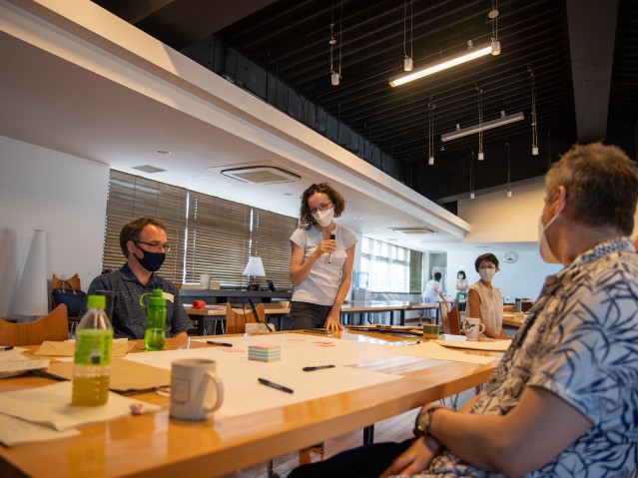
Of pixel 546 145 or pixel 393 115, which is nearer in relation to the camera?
pixel 393 115

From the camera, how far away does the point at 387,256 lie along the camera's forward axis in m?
14.3

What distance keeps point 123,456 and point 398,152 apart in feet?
32.1

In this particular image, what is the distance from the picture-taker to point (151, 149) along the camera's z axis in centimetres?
521

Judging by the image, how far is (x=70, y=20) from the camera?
2.99m

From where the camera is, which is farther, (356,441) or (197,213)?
(197,213)

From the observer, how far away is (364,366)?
1.28 meters

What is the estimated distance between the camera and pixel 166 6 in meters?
3.80

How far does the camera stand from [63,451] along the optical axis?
23.2 inches

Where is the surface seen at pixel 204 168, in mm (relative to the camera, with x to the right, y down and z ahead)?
(-1501, -926, 5976)

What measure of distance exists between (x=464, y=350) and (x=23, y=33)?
10.5 feet

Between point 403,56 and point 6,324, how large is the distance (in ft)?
18.6

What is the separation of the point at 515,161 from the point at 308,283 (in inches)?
349

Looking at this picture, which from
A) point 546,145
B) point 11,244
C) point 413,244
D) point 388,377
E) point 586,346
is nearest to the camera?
point 586,346

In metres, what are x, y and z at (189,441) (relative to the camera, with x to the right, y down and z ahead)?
(-0.18, 0.29, 0.65)

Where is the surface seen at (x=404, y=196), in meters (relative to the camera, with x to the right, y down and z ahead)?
(1.56, -0.78, 8.39)

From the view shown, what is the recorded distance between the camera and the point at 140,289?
2148 mm

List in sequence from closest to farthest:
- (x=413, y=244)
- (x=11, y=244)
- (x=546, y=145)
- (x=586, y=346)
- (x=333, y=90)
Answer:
(x=586, y=346), (x=11, y=244), (x=333, y=90), (x=546, y=145), (x=413, y=244)

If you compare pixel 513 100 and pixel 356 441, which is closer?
pixel 356 441

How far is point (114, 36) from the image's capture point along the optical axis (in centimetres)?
328

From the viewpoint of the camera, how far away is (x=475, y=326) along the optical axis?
219 centimetres

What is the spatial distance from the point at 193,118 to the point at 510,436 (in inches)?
157

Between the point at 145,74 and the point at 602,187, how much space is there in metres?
3.64
